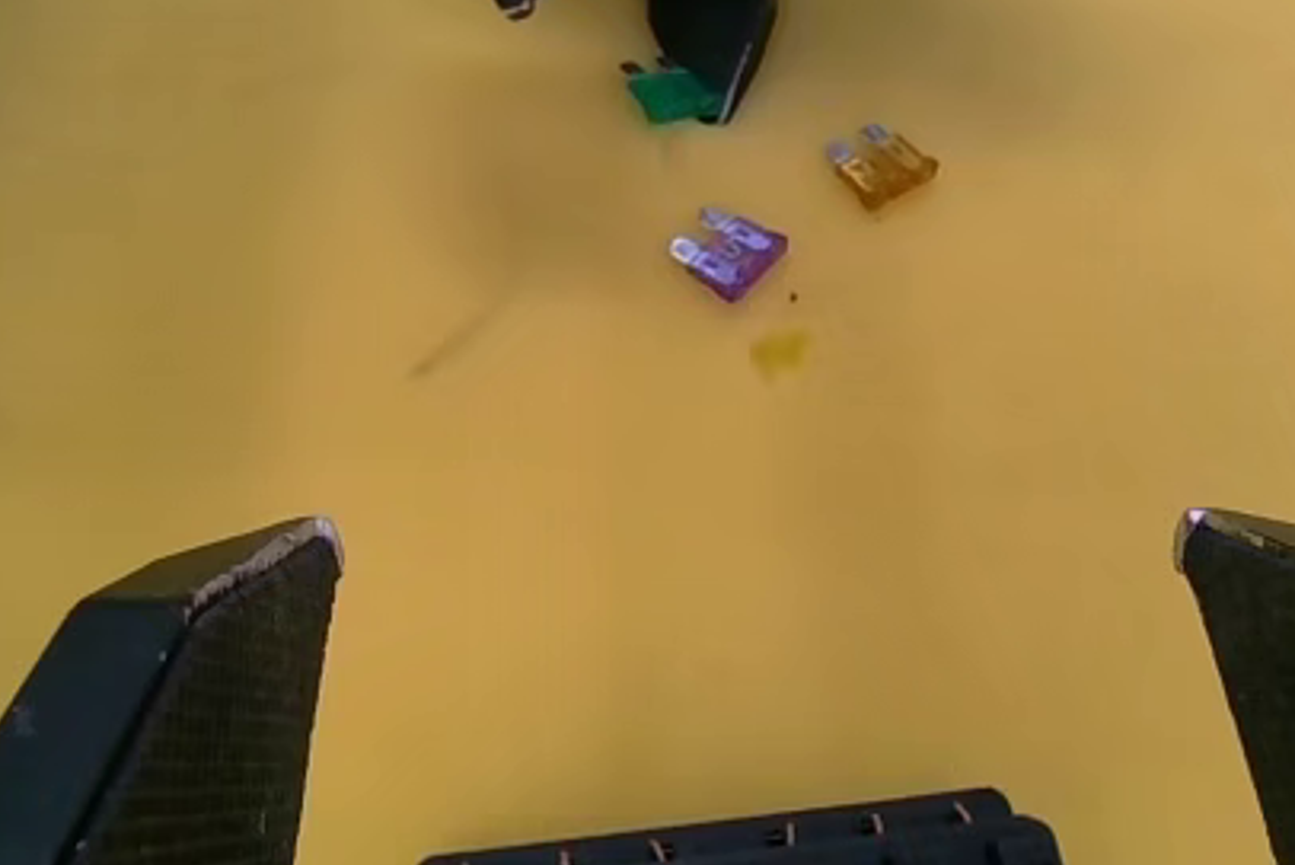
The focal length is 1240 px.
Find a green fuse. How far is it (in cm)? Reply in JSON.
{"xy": [668, 90], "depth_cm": 26.3}
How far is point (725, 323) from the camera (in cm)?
24.1
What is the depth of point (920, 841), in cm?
17.3
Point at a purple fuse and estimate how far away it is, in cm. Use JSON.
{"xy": [732, 256], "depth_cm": 24.4}
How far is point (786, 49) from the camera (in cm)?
27.5
